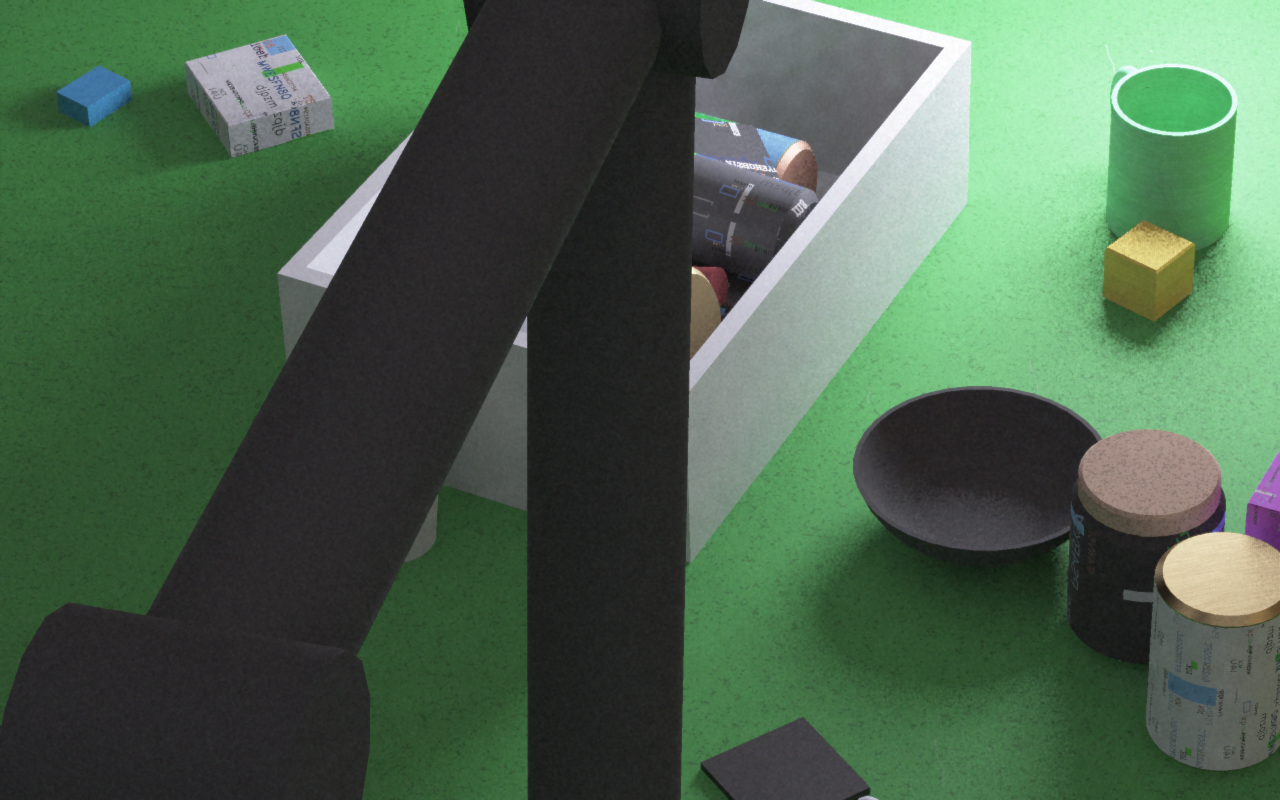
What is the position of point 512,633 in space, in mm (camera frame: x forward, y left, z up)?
(2370, 70, -129)

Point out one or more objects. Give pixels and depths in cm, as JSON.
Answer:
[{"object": "block", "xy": [1148, 270], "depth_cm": 255.1}, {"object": "bowl", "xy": [974, 473], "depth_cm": 245.9}]

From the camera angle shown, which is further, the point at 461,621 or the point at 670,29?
the point at 461,621

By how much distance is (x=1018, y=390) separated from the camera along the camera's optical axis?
245.7cm

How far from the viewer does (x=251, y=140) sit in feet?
8.959

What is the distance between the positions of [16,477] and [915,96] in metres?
0.575

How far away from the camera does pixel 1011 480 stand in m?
2.453

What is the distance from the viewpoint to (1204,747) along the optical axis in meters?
2.253

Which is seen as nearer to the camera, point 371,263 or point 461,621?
point 371,263

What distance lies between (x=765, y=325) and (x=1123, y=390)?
24.1cm

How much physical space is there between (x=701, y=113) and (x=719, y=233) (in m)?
0.154

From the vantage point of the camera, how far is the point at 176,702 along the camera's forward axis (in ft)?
4.502

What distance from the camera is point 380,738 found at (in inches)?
90.81

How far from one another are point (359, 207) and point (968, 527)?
1.304 ft

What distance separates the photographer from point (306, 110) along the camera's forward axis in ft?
8.976

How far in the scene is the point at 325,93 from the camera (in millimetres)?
2741

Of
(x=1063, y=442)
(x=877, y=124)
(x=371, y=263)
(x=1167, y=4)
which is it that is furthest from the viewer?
(x=1167, y=4)

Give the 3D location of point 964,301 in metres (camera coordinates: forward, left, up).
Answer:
(2.593, -0.196, 0.059)
